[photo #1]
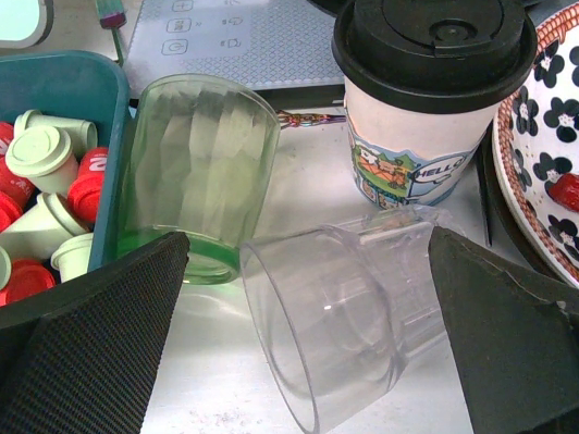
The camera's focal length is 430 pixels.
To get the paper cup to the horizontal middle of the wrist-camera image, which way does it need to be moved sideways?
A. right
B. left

A

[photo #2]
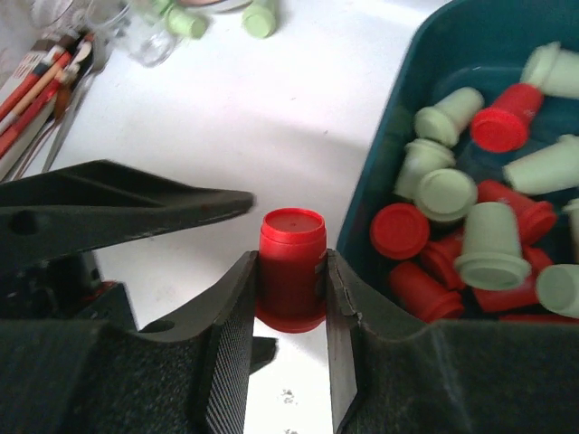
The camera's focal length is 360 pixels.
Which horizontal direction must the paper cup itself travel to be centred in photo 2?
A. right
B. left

B

